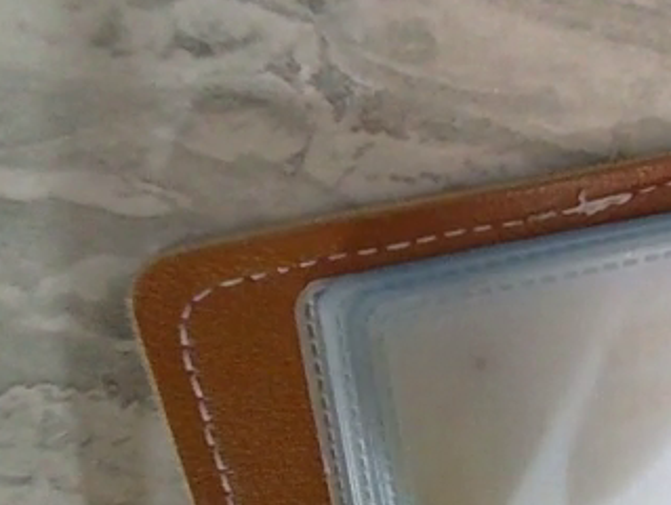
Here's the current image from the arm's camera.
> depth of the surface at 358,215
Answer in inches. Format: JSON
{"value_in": 3.2}
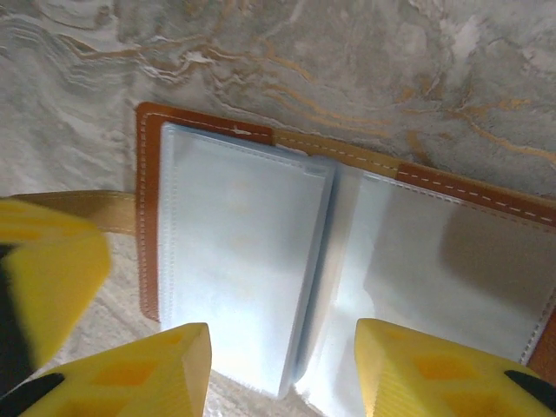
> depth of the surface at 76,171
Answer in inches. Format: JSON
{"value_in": 6.4}
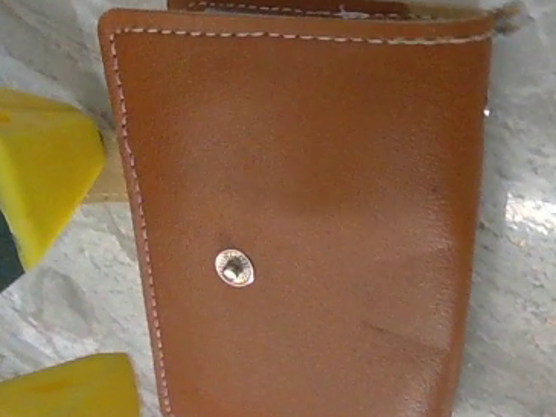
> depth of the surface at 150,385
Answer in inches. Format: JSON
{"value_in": 8.8}
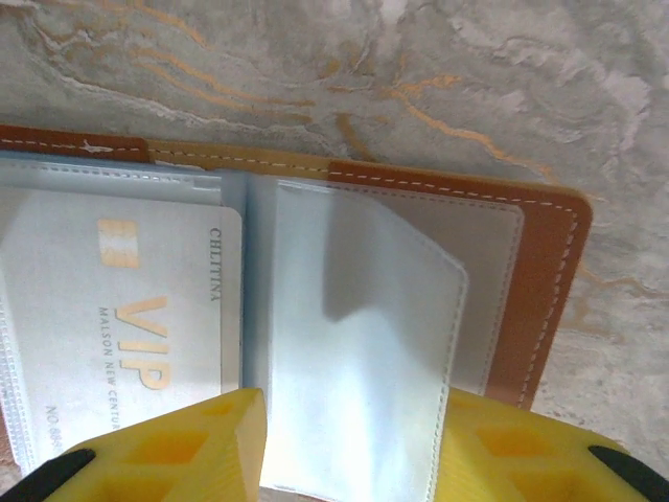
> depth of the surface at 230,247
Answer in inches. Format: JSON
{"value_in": 3.6}
